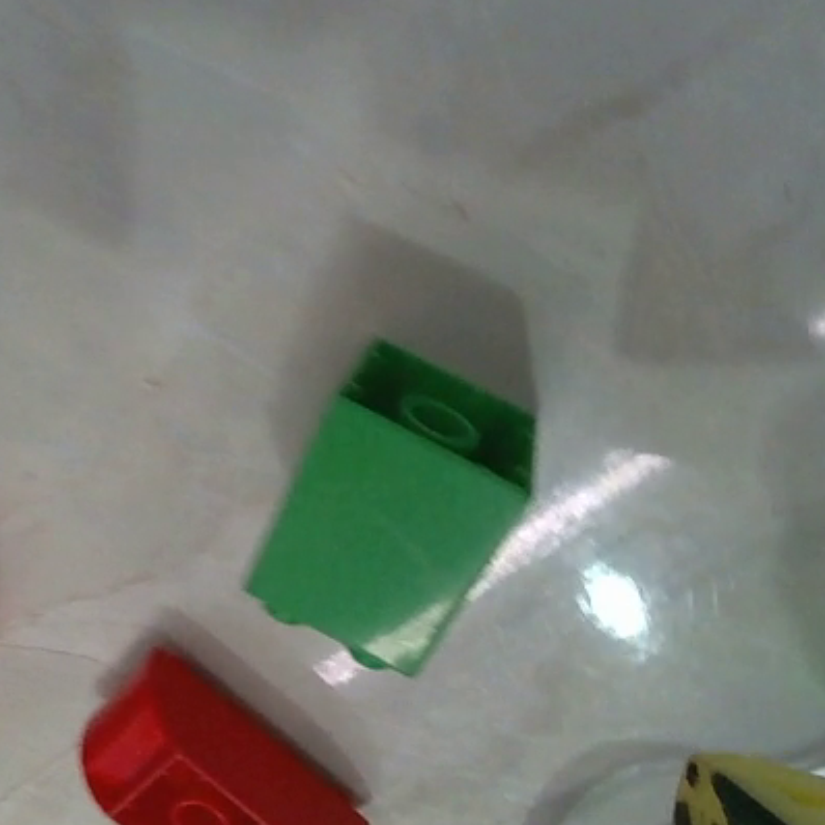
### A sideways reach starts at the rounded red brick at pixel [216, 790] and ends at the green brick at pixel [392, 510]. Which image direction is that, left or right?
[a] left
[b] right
b

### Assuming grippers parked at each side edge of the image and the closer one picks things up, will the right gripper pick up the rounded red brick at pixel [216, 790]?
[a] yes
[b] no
b

